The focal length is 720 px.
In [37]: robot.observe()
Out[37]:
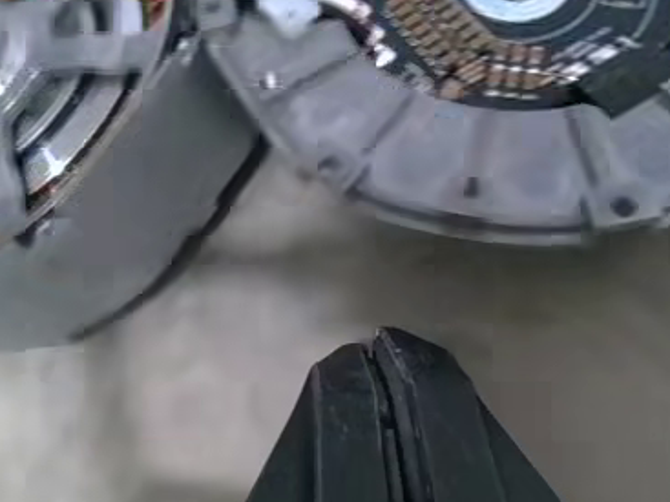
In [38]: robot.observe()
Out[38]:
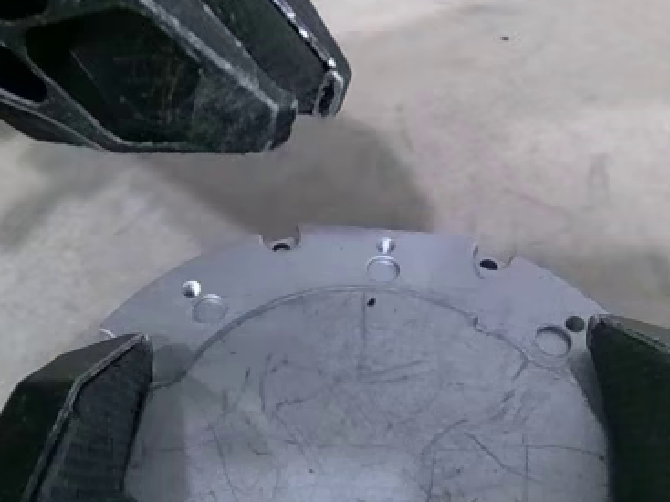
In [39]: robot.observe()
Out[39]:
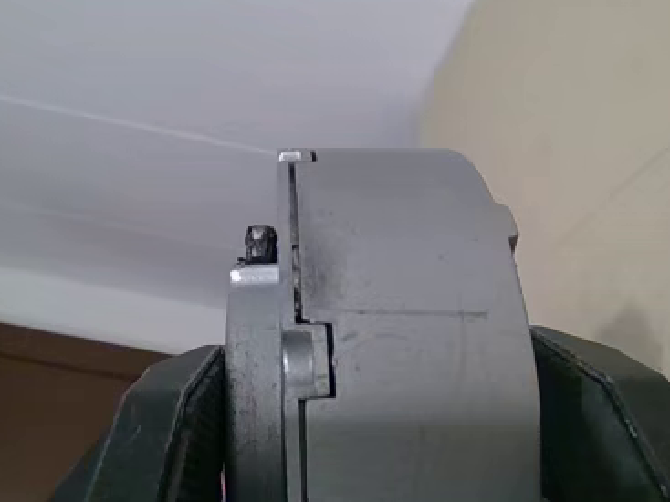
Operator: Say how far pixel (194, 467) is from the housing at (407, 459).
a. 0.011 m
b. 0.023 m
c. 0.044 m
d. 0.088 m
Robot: b. 0.023 m
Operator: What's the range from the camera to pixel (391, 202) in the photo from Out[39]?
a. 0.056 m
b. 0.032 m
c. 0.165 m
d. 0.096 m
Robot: d. 0.096 m
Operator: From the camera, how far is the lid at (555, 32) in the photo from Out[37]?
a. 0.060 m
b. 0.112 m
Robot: b. 0.112 m
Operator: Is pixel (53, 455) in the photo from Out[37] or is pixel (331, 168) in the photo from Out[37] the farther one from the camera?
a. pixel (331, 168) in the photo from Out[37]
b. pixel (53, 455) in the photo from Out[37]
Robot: b. pixel (53, 455) in the photo from Out[37]
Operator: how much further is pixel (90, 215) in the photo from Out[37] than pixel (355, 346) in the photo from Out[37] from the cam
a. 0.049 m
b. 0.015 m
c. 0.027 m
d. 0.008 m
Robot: c. 0.027 m
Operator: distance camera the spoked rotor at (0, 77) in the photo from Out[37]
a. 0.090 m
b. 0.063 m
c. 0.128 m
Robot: c. 0.128 m
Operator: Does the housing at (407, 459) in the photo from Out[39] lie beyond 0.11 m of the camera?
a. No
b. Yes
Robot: a. No
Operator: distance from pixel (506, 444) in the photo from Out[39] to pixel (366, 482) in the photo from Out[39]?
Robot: 0.016 m
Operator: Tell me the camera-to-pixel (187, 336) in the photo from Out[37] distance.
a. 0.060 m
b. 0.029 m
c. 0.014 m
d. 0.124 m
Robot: d. 0.124 m
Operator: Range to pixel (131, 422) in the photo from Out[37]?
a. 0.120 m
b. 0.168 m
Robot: a. 0.120 m
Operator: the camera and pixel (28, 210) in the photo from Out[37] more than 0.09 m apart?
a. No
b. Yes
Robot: b. Yes
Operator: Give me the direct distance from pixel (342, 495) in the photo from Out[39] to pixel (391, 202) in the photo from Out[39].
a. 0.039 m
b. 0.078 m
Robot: a. 0.039 m
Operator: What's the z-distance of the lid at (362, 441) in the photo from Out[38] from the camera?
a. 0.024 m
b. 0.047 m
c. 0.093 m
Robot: c. 0.093 m
